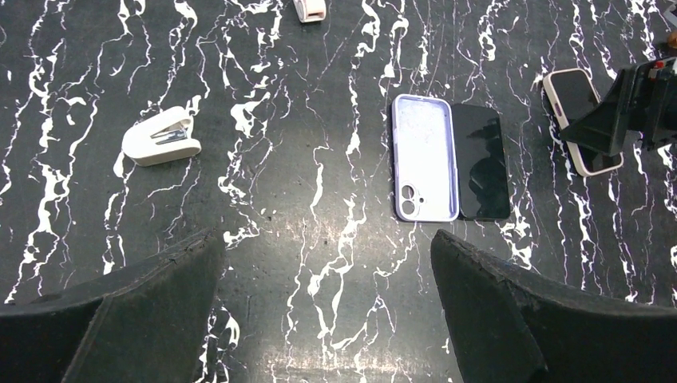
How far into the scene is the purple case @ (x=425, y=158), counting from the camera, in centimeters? 40.6
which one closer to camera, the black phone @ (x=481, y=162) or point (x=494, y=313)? point (x=494, y=313)
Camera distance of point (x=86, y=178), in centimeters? 32.4
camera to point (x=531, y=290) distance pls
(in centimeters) 8.0
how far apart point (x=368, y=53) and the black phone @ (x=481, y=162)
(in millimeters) 192
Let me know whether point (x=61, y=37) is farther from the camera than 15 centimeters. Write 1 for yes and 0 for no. 1
